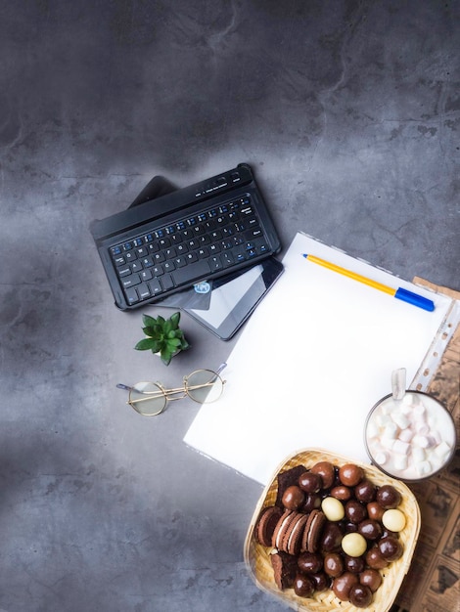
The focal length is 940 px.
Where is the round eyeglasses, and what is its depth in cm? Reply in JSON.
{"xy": [161, 396], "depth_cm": 107.6}
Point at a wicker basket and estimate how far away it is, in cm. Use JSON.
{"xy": [328, 597], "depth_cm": 102.2}
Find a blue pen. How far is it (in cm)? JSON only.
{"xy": [376, 284], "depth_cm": 105.5}
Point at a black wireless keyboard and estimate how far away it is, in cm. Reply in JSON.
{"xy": [185, 239], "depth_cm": 106.8}
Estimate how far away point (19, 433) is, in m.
1.089
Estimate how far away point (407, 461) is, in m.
0.992
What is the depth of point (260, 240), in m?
1.063
